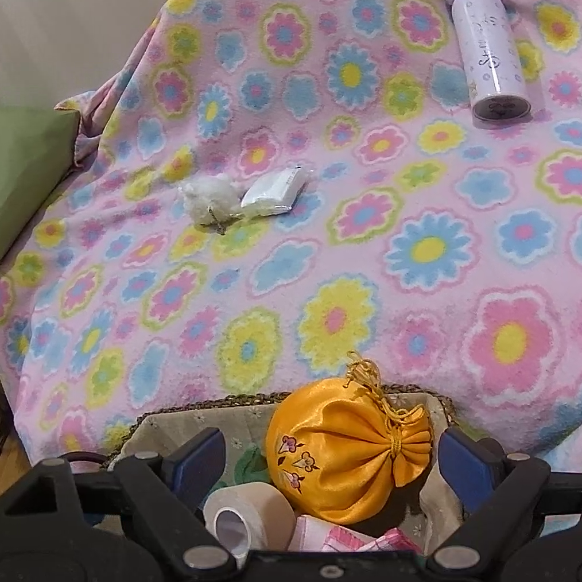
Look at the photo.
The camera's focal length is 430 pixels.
Input: In the camera's view, should the gripper head right or left to get from the lilac bottle at (493, 72) to the embroidered yellow pouch?
a: left
b: right
Output: a
Input: Printing this photo line by line beginning at the top, would the lilac bottle at (493, 72) start printing earlier than the embroidered yellow pouch?
a: yes
b: no
Output: a
Input: If the embroidered yellow pouch shifted slightly left in the frame, would the horizontal distance between the embroidered yellow pouch and the lilac bottle at (493, 72) shrink?
a: no
b: yes
Output: a
Input: If the camera focused exactly on the embroidered yellow pouch, would the lilac bottle at (493, 72) be blurred because it lies in front of the focus or behind the focus?
a: behind the focus
b: in front of the focus
Output: a
